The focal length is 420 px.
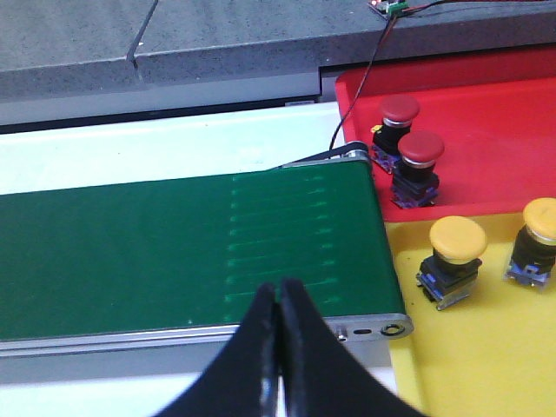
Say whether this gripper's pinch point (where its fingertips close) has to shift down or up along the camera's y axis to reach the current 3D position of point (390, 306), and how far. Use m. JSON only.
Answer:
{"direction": "down", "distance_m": 0.038}

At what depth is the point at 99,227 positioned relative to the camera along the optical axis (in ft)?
1.192

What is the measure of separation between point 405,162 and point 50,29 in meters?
0.513

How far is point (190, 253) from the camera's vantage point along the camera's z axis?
1.089 feet

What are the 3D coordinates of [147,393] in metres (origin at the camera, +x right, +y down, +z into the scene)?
(-0.104, 0.150, 0.333)

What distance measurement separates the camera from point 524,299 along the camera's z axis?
337 mm

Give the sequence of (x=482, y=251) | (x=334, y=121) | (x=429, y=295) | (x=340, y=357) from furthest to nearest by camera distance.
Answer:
1. (x=334, y=121)
2. (x=429, y=295)
3. (x=482, y=251)
4. (x=340, y=357)

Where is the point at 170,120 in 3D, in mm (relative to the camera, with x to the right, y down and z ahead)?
(-149, -107, 577)

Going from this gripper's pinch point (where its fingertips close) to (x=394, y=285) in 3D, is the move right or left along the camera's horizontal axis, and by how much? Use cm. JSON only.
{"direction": "right", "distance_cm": 7.7}

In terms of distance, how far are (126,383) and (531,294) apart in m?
0.328

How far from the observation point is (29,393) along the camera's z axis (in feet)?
1.130

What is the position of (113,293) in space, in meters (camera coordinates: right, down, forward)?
(-0.124, 0.069, 0.317)

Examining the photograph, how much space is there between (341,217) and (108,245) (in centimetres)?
19.1

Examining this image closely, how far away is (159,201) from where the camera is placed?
0.375 m

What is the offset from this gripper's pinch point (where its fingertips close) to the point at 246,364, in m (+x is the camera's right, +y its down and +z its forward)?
(-0.007, -0.002, -0.041)

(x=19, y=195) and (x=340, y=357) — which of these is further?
(x=19, y=195)

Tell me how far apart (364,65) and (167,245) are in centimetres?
33.3

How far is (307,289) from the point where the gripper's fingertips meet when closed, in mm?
182

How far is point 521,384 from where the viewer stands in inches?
11.62

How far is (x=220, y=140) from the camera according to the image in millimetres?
535

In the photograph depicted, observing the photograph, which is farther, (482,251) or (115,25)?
(115,25)

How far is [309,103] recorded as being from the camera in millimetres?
567

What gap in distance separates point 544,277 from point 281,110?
0.355m

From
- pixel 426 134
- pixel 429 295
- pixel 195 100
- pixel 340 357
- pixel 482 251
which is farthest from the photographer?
pixel 195 100

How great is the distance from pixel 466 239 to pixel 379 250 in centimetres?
5.9

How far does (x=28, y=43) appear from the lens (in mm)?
564

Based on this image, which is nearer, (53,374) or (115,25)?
(53,374)
